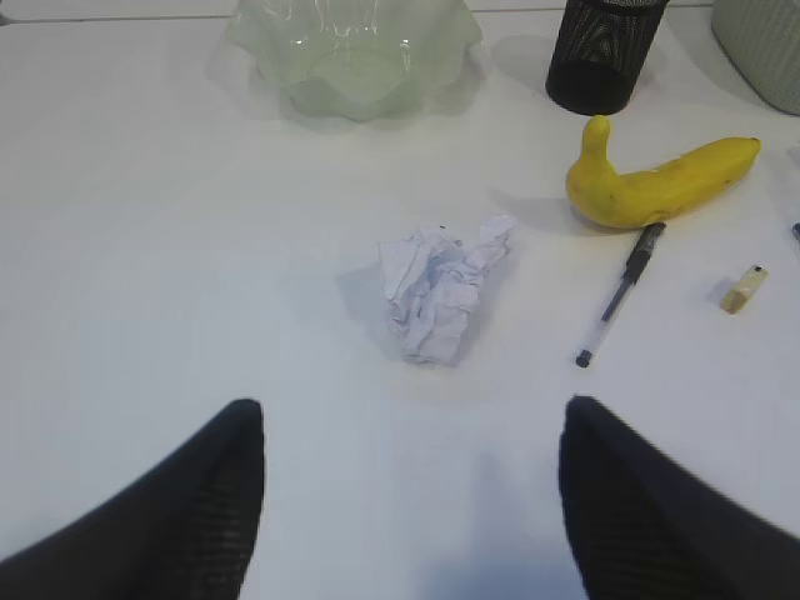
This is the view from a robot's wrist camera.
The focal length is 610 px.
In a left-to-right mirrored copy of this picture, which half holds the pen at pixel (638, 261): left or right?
Left.
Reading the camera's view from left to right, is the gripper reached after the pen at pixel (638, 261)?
No.
